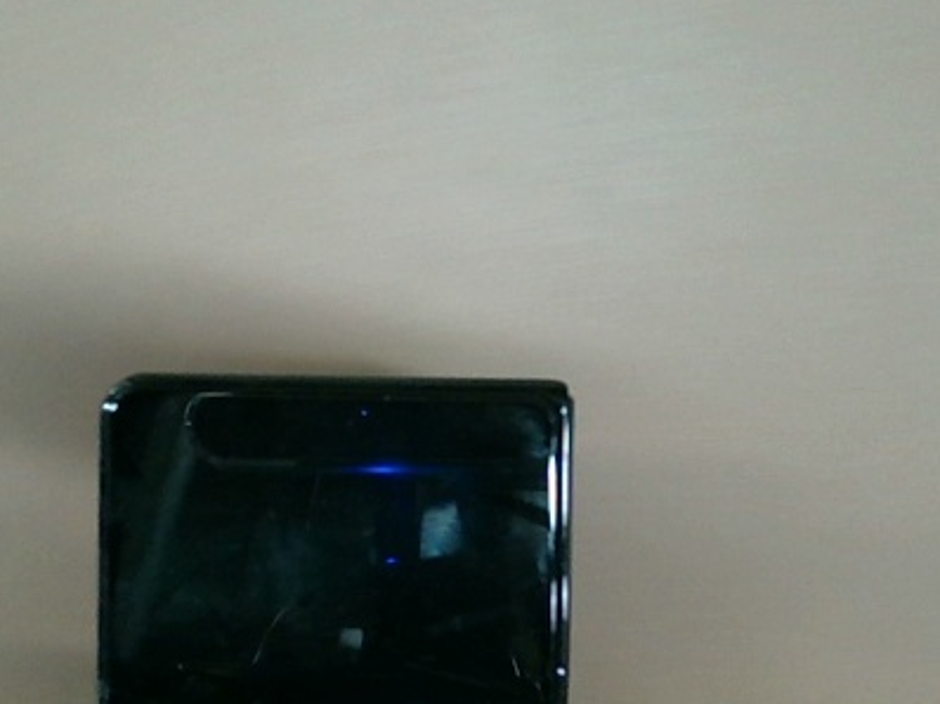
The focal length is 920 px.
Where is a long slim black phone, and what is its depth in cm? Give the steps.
Position in the image: (336, 553)
Edges: (99, 683), (564, 689)
Span in pixels = sqrt((564 - 99)**2 + (689 - 683)**2) = 465 px
True span ~ 6.7 cm
Distance = focal length * true span / span in pixels = 920 * 6.7 / 465 = 13.3 cm
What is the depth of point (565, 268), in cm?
20.7
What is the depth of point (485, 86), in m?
0.20
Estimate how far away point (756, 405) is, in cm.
21.5
